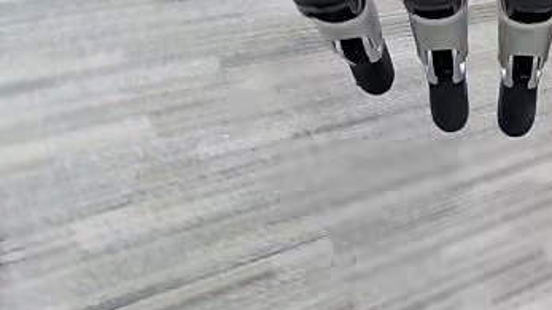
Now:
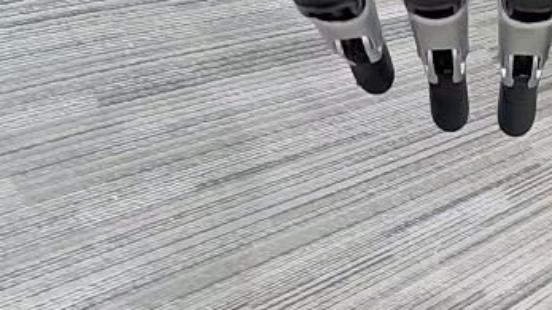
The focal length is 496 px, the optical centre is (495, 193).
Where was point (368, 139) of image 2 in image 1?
hidden
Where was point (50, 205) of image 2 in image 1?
[179, 144]
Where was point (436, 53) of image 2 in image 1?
on the gripper
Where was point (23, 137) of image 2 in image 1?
[163, 90]
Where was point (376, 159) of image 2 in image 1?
hidden
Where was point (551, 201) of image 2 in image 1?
out of view
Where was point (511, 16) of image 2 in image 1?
on the gripper
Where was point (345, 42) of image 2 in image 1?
on the gripper
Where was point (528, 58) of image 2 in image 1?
on the gripper
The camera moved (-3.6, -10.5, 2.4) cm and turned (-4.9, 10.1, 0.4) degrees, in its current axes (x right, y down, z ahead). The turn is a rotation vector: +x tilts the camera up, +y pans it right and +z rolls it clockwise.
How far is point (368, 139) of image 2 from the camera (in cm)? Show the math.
In image 1: hidden, so can't triangulate
Estimated depth ≈ 59.8 cm
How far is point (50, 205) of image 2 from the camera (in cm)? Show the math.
In image 1: (179, 144)
Lens distortion: small
Corrected for the turn = (179, 144) rotated by (4.9, -10.1, -0.4) degrees = (33, 93)
Shift in y = 93 − 205 = -112 px
Pixels from centre = 93 − 193 = -100 px
Depth = (focal length × move down − pixels from centre × move ahead) / shift = (496 × (-10.5) − (-100) × 2.4) / (-112) = (-5208 − (-240)) / (-112) = -4968 / (-112) = 44.4 cm
